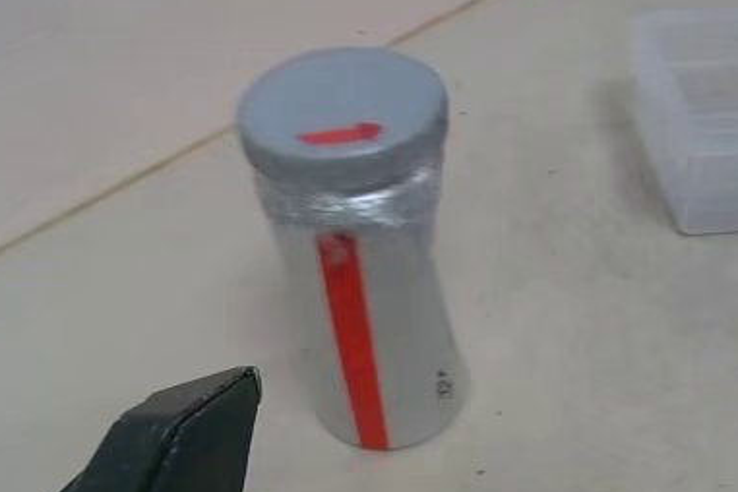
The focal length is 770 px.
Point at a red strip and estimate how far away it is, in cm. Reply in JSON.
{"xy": [338, 246], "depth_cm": 17.9}
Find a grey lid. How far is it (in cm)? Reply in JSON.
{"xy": [338, 117], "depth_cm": 17.1}
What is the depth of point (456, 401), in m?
0.24
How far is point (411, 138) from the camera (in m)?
0.17
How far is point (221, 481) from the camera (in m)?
0.09
